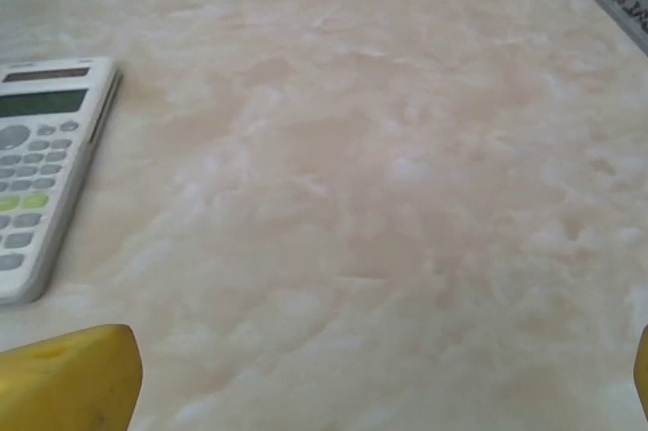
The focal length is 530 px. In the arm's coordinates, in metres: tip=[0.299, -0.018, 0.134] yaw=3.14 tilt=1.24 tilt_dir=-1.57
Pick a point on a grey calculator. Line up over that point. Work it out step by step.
Grey calculator: at (18, 177)
Where the gripper would land: below the image
Gap right in the image: about -0.188 m
Gap up in the image: about 0.140 m
Image right, in the arm's axes = (cos(yaw), sin(yaw)) = (cos(3.14), sin(3.14)) = (-1.000, 0.002)
Image up, in the arm's axes = (-sin(yaw), cos(yaw)) = (-0.002, -1.000)
Move = gap right * image right + gap up * image up = -0.188 * (-1.000, 0.002) + 0.140 * (-0.002, -1.000) = (0.188, -0.140) m
New position = tip + move = (0.299, -0.018) + (0.188, -0.140) = (0.487, -0.158) m
Distance to move = sqrt(0.188^2 + (-0.140)^2) = 0.234 m
Lined up to begin with (within 0.02 m)? 0.234 >= 0.02, so no
